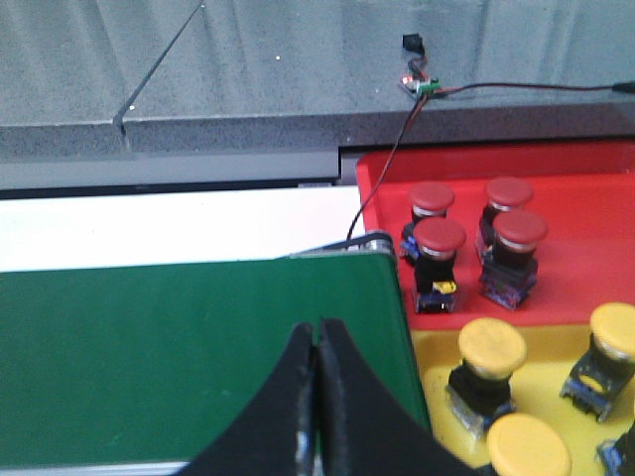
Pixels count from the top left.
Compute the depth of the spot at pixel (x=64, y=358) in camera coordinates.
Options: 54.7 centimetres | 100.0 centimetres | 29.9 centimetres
29.9 centimetres

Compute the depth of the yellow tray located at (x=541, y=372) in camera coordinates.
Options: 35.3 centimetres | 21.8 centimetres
35.3 centimetres

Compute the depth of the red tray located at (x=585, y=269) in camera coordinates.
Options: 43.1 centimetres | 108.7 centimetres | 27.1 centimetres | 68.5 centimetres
43.1 centimetres

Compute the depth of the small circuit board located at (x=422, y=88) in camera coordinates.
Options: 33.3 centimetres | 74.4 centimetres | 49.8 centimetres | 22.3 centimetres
49.8 centimetres

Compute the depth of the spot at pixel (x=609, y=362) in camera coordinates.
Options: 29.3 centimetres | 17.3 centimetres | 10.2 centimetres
29.3 centimetres

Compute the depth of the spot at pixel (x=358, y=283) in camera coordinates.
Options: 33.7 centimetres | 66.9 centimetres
33.7 centimetres

